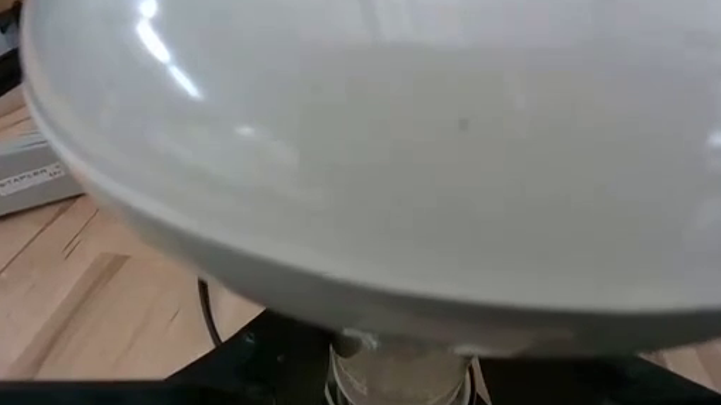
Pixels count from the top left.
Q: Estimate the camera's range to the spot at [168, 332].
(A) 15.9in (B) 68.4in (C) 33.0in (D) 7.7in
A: D
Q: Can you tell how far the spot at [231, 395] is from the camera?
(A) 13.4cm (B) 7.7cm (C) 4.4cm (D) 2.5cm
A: C
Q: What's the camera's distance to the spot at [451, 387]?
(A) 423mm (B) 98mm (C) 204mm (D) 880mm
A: B
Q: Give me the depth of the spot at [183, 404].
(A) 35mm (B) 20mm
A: A
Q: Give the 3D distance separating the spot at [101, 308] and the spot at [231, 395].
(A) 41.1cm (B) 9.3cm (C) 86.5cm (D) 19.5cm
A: D
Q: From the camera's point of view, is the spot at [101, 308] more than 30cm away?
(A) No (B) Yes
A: A
